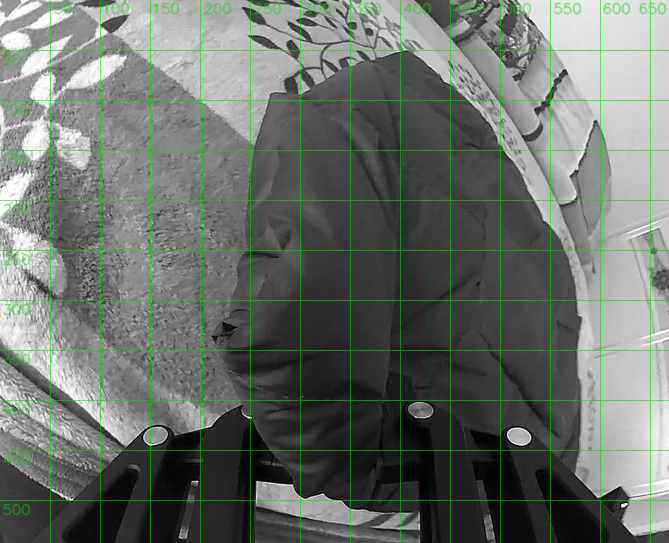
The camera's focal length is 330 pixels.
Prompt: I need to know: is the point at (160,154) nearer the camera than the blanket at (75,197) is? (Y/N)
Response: N.

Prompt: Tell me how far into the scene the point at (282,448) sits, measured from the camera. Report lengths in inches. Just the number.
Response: 2.6

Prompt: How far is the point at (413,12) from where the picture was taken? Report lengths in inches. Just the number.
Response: 21.7

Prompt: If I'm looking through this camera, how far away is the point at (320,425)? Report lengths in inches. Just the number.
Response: 2.7

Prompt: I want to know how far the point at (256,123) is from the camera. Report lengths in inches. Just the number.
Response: 7.1

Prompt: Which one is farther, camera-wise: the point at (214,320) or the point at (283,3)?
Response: point at (283,3)

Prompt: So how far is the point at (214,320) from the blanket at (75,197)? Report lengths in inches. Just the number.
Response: 3.5

